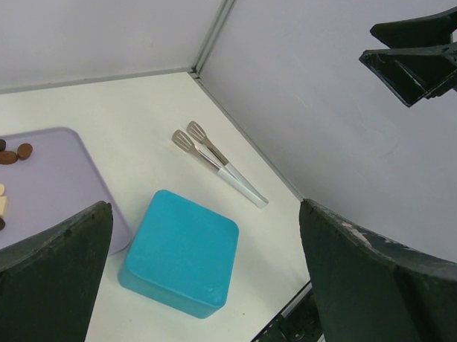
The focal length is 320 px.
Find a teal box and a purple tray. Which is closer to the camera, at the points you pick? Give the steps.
Teal box: at (176, 269), depth ≈ 53.6 cm
Purple tray: at (53, 184), depth ≈ 60.7 cm
Depths: 53.6 < 60.7
Answer: teal box
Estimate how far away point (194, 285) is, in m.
0.530
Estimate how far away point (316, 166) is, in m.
0.910
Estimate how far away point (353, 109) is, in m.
0.796
